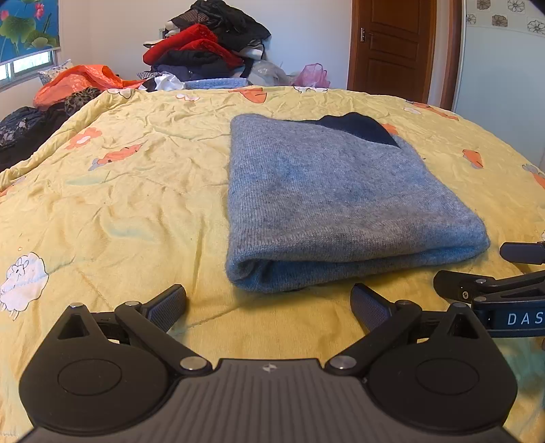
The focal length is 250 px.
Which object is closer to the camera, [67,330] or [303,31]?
[67,330]

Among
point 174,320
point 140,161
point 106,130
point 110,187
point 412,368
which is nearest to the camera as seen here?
point 412,368

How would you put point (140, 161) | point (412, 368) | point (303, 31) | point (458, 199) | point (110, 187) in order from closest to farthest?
1. point (412, 368)
2. point (458, 199)
3. point (110, 187)
4. point (140, 161)
5. point (303, 31)

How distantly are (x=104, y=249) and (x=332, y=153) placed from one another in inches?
8.06

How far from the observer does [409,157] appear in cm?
21.1

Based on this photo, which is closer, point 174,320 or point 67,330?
point 67,330

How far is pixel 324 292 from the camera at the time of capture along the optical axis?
0.476 ft

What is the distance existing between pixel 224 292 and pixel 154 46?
1.976 meters

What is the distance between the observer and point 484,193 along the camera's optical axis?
0.781ft

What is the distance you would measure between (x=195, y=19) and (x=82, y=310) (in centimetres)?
197.5

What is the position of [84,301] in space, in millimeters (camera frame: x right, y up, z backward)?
(-119, -49, -128)

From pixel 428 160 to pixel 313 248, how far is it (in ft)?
0.921

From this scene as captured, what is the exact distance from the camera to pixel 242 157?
0.197 meters

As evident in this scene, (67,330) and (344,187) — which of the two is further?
(344,187)

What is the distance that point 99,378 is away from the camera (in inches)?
1.76

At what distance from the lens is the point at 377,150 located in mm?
237

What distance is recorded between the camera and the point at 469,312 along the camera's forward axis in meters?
0.071

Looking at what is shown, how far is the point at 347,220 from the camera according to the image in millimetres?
155

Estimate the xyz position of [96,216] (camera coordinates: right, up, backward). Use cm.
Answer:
(-15.7, 1.0, -19.6)

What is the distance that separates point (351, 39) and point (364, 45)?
0.137 metres

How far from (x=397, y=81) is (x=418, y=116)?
78.46 inches

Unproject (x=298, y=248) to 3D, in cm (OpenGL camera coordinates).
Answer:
(1.6, -1.1, -13.2)

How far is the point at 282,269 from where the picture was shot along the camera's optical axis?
0.143 meters
